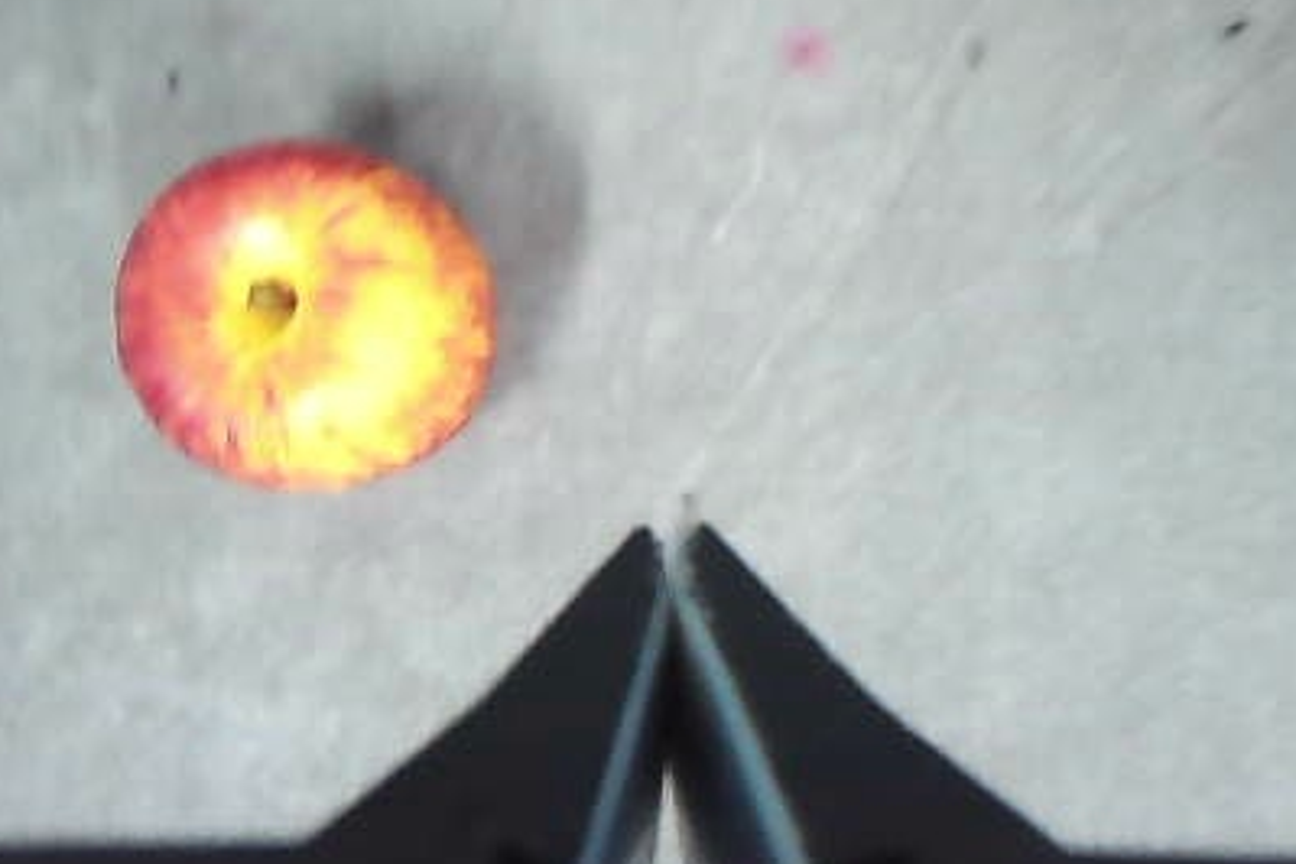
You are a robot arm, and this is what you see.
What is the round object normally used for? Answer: Eating as a snack
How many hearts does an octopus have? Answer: An octopus has three hearts.
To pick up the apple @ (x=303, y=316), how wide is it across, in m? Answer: Roughly 0.077 metres
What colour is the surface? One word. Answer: Grey
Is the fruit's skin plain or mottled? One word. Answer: Mottled
